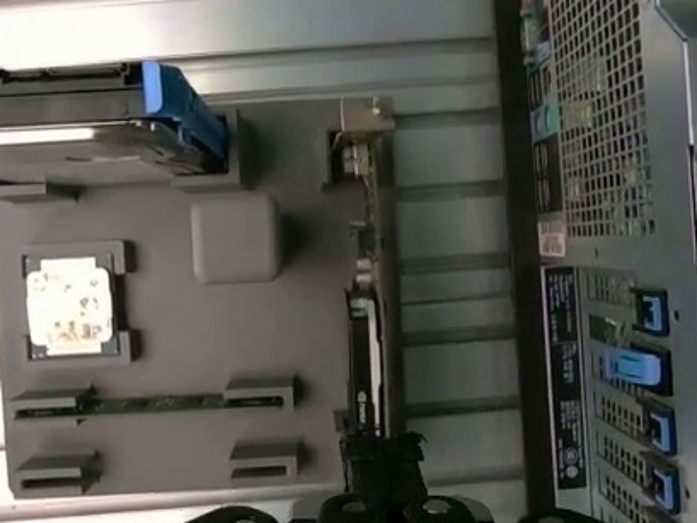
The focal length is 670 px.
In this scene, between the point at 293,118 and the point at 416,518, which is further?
the point at 293,118

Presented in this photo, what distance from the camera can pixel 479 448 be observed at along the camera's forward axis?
371 millimetres

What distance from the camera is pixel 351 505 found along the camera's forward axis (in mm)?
108

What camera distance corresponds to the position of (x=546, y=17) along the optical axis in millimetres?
316

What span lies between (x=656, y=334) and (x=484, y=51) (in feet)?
0.648

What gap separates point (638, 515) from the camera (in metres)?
0.297

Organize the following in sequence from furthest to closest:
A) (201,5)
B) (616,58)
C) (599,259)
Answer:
(201,5), (599,259), (616,58)

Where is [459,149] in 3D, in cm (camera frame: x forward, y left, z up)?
(36.6, -6.0, 6.1)

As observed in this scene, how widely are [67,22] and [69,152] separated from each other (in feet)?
0.539

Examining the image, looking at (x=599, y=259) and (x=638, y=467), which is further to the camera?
(x=638, y=467)

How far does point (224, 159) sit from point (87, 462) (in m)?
0.176

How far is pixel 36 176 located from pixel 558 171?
0.783 feet

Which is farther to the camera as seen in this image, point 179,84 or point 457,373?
point 457,373

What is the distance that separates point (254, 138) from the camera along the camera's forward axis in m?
0.358

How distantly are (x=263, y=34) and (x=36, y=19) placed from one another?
0.406 feet

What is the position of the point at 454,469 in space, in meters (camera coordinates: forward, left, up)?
(0.372, -0.058, -0.115)

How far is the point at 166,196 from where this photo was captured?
1.175 feet

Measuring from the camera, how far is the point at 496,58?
1.156 feet

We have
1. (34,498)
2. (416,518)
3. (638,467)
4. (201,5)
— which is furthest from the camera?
(201,5)

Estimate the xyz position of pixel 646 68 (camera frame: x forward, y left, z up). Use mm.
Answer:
(223, -100, 64)

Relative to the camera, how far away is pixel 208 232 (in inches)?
8.71

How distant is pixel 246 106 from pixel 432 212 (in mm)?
115

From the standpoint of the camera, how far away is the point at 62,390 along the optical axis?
350 millimetres
